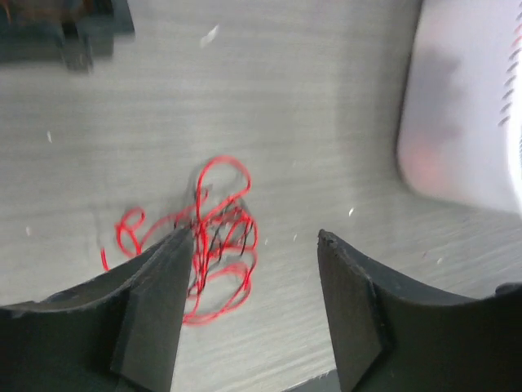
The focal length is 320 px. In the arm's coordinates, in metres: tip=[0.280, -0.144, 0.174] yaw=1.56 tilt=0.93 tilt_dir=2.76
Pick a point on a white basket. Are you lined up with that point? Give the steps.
White basket: pixel (461, 124)
Going straight down, the gripper lands at: (179, 212)
Offset right in the picture ≈ 0.244 m
Offset up in the picture ≈ 0.084 m
Picture right, in the arm's axes = (cos(yaw), sin(yaw)) = (cos(1.56), sin(1.56)) = (0.011, 1.000)
Picture up, in the arm's axes = (-sin(yaw), cos(yaw)) = (-1.000, 0.011)
Move = offset right × picture right + offset up × picture up = 0.244 × (0.011, 1.000) + 0.084 × (-1.000, 0.011) = (-0.081, 0.245) m
Goal = tip + move = (0.280, -0.144) + (-0.081, 0.245) = (0.199, 0.101) m
Distance to move = √((-0.081)² + 0.245²) = 0.258 m
Lined up (within 0.02 m)? 0.258 ≥ 0.02, so no
